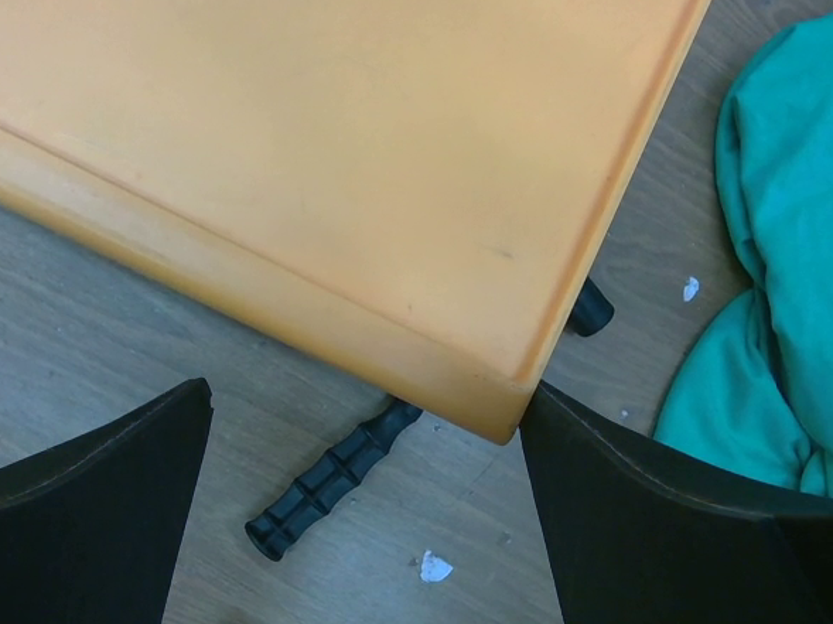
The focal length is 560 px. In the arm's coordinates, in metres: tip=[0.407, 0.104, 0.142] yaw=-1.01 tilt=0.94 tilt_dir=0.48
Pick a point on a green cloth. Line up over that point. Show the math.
Green cloth: at (750, 401)
Going straight down, the gripper lands at: (361, 392)
Offset right in the picture ≈ 0.206 m
Offset up in the picture ≈ -0.016 m
Picture right, in the arm's axes = (cos(yaw), sin(yaw)) = (cos(-1.01), sin(-1.01)) = (0.532, -0.847)
Picture up, in the arm's axes = (-sin(yaw), cos(yaw)) = (0.847, 0.532)
Move = offset right * picture right + offset up * picture up = 0.206 * (0.532, -0.847) + (-0.016) * (0.847, 0.532) = (0.096, -0.183) m
Target = tip + move = (0.407, 0.104) + (0.096, -0.183) = (0.503, -0.079) m
Distance to move = sqrt(0.096^2 + (-0.183)^2) = 0.207 m
Lined up already (within 0.02 m)? 0.207 >= 0.02, so no
